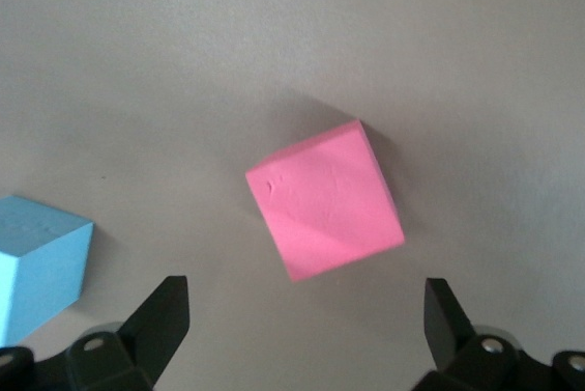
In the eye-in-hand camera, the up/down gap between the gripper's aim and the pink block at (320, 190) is 0.040 m up.
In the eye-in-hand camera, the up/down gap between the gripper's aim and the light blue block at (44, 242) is 0.003 m up.
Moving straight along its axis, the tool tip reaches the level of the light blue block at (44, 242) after 0.064 m.
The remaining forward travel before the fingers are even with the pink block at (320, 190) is 0.033 m.
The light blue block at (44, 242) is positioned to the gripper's left.
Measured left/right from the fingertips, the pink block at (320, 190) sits 0.005 m to the right.
